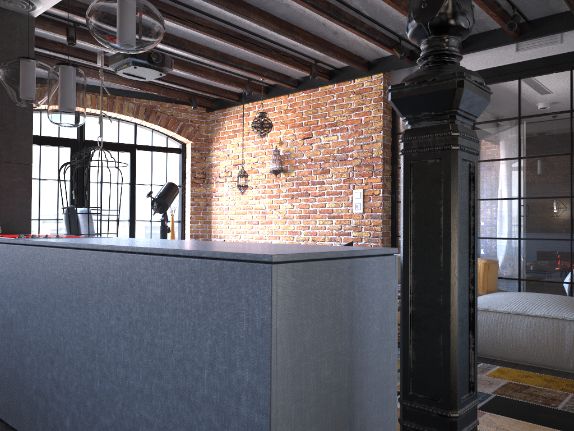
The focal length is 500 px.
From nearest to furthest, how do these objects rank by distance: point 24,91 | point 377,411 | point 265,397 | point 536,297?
1. point 265,397
2. point 377,411
3. point 24,91
4. point 536,297

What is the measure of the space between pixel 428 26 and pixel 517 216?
3865 mm

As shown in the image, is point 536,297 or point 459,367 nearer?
point 459,367

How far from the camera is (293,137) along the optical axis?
20.3 feet

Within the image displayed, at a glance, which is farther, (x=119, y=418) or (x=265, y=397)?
(x=119, y=418)

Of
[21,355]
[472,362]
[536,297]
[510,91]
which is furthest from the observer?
[510,91]

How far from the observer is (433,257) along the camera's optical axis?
1.22 metres

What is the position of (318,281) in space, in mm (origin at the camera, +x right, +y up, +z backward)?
(82, -165, -1309)

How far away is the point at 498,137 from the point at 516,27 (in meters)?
1.09

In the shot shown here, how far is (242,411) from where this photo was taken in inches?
48.7

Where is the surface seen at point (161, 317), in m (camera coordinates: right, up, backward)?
(-0.37, -0.29, -1.47)

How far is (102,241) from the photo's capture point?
204 centimetres

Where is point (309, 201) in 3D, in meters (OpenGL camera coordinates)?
(0.27, 0.20, -5.99)

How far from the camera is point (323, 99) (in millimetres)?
5883

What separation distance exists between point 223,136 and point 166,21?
8.85 ft

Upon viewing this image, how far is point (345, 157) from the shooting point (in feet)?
18.6

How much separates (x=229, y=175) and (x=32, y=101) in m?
3.92

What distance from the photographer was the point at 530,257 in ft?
14.9

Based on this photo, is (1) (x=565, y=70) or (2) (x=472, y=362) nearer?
(2) (x=472, y=362)

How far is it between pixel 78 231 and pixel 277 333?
4238 millimetres

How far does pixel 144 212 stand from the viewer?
142 feet

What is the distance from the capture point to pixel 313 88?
5955 millimetres

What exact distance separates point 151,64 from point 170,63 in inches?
7.8
